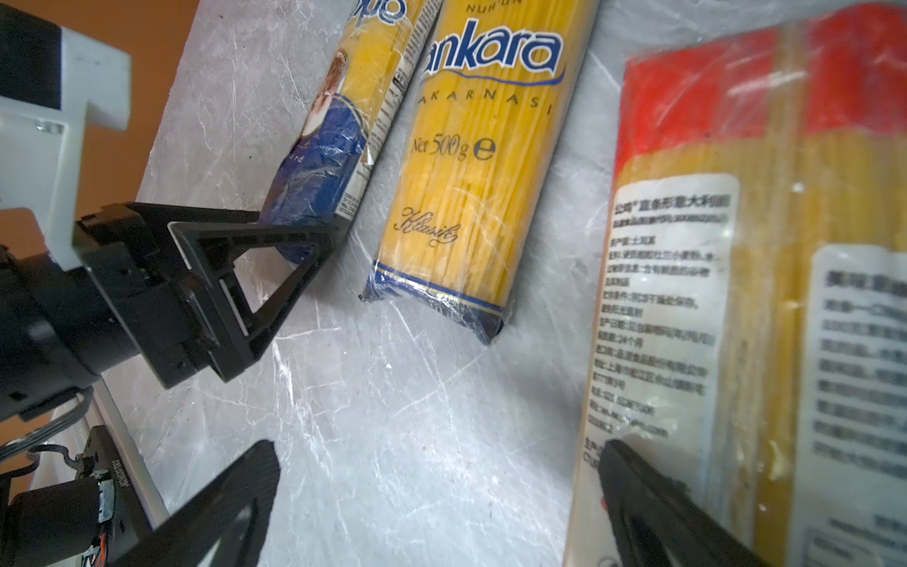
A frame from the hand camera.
the blue-and-yellow cellophane ankara spaghetti pack at column 508, row 48 above/below tool axis (wrist cam): Up by 10.7 centimeters
sideways move to the blue-and-yellow cellophane ankara spaghetti pack at column 508, row 48: Right by 3.1 centimeters
the blue-and-yellow cellophane ankara spaghetti pack at column 508, row 48 distance to camera: 13.8 centimeters
